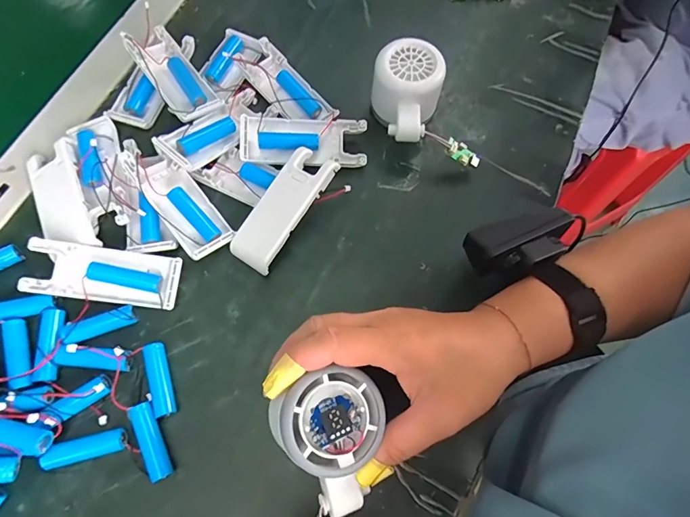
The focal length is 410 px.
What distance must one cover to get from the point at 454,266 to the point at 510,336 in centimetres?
9.2

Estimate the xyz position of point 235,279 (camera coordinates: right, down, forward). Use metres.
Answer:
(-0.086, 0.017, 0.327)

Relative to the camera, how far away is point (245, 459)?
285mm

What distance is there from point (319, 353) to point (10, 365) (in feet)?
0.747

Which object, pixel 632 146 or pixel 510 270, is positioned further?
pixel 632 146

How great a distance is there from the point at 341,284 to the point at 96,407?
0.195m

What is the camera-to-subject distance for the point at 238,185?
350 mm

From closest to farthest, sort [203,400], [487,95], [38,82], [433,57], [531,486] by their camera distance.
1. [531,486]
2. [203,400]
3. [433,57]
4. [487,95]
5. [38,82]

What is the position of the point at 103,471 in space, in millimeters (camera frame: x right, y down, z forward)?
(-162, 143, 278)

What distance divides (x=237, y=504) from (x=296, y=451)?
0.096 meters

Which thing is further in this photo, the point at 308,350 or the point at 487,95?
the point at 487,95

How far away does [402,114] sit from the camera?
33.9 cm

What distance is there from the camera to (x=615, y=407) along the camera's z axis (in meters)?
0.236

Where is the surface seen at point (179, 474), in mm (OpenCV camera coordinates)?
(-112, 146, 279)

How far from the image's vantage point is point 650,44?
1.979ft

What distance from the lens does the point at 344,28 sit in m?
0.417

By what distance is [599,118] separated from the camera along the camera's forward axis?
609 millimetres

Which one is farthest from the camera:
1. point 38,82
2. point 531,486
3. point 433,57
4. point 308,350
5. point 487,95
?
point 38,82

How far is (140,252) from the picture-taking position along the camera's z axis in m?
0.318

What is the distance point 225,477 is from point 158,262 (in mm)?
162

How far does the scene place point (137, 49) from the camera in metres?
0.360

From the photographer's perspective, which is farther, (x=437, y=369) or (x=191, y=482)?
(x=191, y=482)

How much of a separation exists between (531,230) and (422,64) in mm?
163
